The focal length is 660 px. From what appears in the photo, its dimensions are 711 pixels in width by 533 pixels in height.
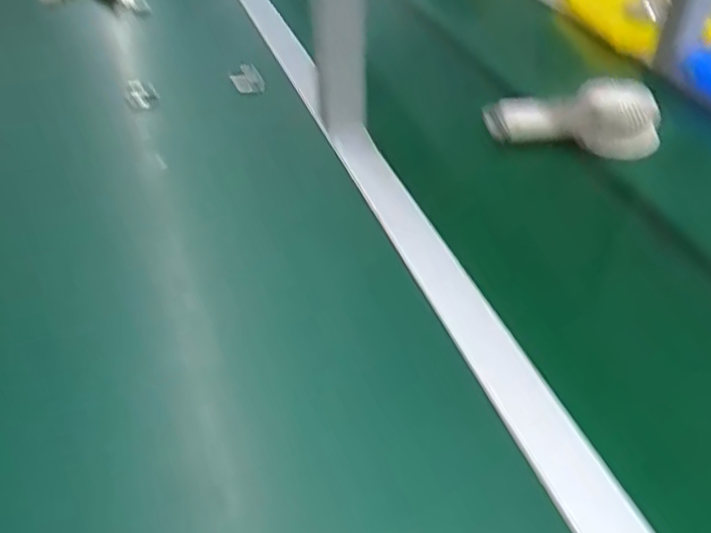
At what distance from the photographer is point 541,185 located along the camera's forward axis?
777mm

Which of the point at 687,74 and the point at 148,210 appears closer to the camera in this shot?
the point at 687,74

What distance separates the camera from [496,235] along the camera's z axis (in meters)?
0.82

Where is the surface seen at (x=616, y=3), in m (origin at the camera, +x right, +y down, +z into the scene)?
(0.389, -0.392, 0.970)

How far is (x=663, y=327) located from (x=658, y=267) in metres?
0.09

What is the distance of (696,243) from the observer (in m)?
0.87

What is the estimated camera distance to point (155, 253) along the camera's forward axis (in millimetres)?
1088

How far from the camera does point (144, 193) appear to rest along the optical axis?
38.24 inches

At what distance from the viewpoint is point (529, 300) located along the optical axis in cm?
89.4

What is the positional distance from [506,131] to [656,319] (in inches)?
15.88

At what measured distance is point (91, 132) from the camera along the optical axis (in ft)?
3.03

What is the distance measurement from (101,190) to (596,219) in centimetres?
73.0

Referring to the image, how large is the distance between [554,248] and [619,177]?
118 mm

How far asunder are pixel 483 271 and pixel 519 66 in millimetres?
664

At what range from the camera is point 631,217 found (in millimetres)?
843

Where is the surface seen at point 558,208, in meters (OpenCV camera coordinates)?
(0.252, -0.072, 0.811)

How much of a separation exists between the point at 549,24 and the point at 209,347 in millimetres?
967

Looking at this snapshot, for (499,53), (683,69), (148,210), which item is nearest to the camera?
(683,69)

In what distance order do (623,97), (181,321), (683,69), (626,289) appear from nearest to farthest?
(623,97) < (683,69) < (626,289) < (181,321)

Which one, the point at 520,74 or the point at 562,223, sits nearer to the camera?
the point at 562,223

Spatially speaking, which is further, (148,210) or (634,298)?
(148,210)

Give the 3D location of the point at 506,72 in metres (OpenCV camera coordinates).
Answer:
(0.298, -0.381, 1.291)

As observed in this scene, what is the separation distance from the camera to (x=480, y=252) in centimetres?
83.2
